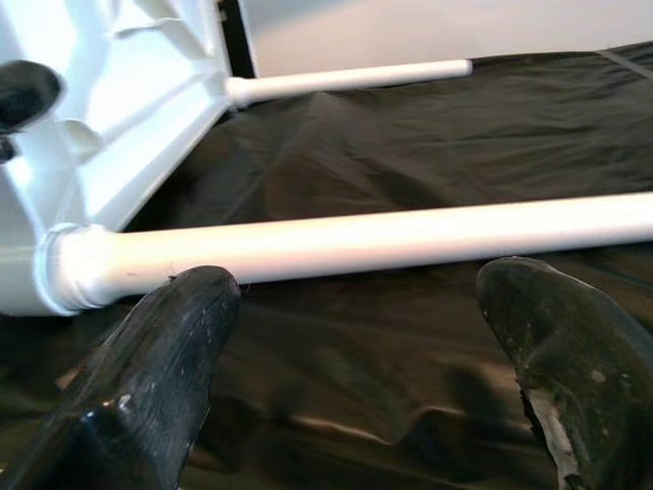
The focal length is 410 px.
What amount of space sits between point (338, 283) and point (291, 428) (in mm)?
81

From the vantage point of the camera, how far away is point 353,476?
142 mm

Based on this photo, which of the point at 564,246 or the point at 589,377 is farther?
the point at 564,246

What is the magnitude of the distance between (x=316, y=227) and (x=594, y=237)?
0.431 feet

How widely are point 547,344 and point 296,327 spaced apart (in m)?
0.135

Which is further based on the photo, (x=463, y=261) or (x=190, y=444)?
(x=463, y=261)

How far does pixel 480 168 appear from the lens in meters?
0.314

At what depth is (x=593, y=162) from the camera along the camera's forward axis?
29.4 cm

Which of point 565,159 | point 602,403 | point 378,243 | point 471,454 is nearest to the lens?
point 602,403

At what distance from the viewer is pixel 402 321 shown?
0.187 m

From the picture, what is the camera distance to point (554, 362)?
70 mm

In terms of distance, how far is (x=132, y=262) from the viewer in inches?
7.37

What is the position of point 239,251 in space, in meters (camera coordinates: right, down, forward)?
(-0.042, 0.006, 0.195)

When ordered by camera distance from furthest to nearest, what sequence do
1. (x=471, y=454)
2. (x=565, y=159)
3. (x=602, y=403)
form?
(x=565, y=159)
(x=471, y=454)
(x=602, y=403)

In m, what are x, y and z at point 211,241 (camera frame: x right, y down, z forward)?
(-0.055, 0.001, 0.195)

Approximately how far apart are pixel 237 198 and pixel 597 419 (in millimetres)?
294

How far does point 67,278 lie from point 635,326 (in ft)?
0.656

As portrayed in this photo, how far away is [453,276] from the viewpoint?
205 mm

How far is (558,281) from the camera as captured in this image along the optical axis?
0.077m

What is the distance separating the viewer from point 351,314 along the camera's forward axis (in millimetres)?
196

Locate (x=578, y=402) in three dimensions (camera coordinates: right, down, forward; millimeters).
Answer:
(40, 26, 65)

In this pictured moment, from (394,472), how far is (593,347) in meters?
0.101

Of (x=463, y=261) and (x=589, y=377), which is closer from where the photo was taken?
(x=589, y=377)
